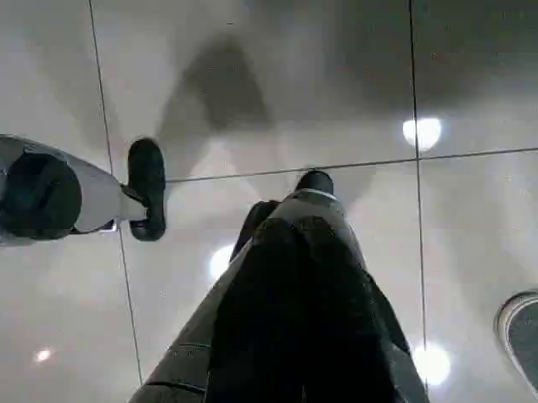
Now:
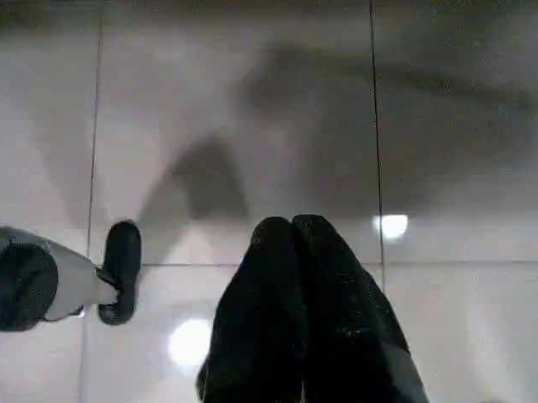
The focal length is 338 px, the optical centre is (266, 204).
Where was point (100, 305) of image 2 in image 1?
[131, 222]
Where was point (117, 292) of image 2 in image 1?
[146, 208]
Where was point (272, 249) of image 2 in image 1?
on the gripper
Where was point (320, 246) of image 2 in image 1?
on the gripper
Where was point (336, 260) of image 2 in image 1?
on the gripper
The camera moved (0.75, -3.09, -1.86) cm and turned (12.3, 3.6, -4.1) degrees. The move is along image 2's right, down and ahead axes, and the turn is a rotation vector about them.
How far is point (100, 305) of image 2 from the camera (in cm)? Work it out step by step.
In image 1: (131, 222)
Lens distortion: small
Without the rotation = (131, 222) rotated by (-12.3, -3.6, 4.1) degrees = (97, 287)
Parallax in y = 287 - 305 = -18 px
Pixels from centre = 287 - 204 = 83 px
Depth = (focal length × move down - pixels from centre × move ahead) / parallax = (338 × (-3.09) - 83 × (-1.86)) / (-18) = (-1044.42 - (-154.38)) / (-18) = -890.04 / (-18) = 49.4 cm
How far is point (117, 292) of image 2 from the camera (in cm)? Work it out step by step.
In image 1: (146, 208)
Lens distortion: small
Without the rotation = (146, 208) rotated by (-12.3, -3.6, 4.1) degrees = (116, 273)
Parallax in y = 273 - 292 = -19 px
Pixels from centre = 273 - 204 = 69 px
Depth = (focal length × move down - pixels from centre × move ahead) / parallax = (338 × (-3.09) - 69 × (-1.86)) / (-19) = (-1044.42 - (-128.34)) / (-19) = -916.08 / (-19) = 48.2 cm
